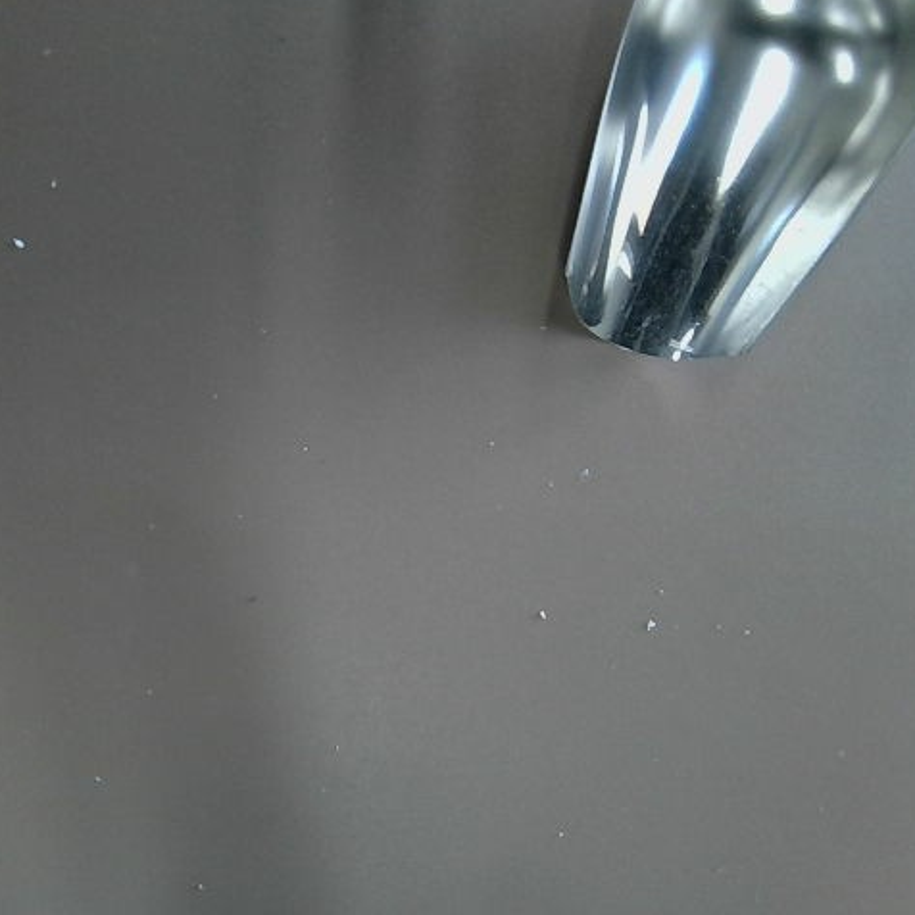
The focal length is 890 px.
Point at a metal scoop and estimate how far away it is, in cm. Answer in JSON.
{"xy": [760, 108], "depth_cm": 28.2}
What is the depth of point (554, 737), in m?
0.335
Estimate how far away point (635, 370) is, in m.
0.318
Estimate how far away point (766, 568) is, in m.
0.330
